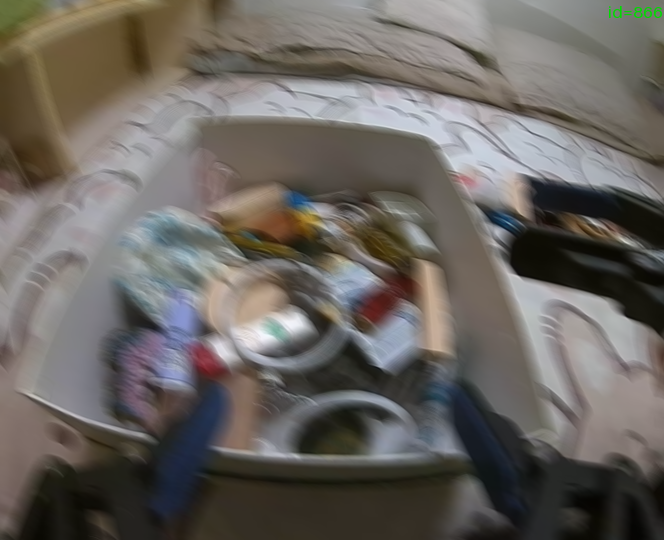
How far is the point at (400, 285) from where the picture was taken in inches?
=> 9.9 inches
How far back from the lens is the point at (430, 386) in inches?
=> 7.9 inches
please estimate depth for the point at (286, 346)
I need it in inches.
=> 8.2 inches
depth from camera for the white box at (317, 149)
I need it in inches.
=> 13.2 inches
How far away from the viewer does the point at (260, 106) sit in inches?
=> 24.7 inches
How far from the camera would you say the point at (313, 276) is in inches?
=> 9.1 inches
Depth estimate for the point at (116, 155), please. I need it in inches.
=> 17.6 inches
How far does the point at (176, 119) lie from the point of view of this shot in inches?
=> 22.3 inches
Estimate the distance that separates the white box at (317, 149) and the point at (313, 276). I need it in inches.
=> 6.7 inches
